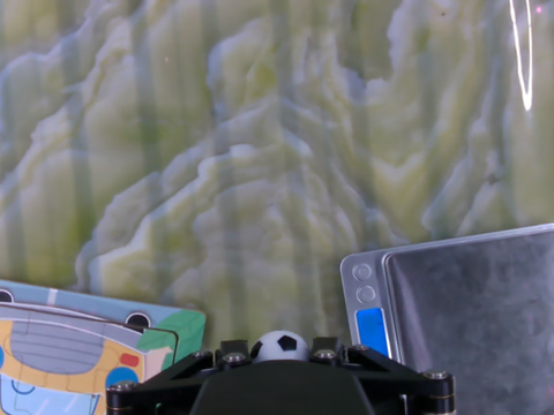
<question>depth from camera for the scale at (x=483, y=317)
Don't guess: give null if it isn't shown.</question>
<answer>28.0 cm</answer>
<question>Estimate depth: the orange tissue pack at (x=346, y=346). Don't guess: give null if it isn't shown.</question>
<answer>null</answer>
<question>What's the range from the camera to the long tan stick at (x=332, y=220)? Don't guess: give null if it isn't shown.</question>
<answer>null</answer>
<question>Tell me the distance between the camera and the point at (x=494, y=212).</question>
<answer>29.6 cm</answer>
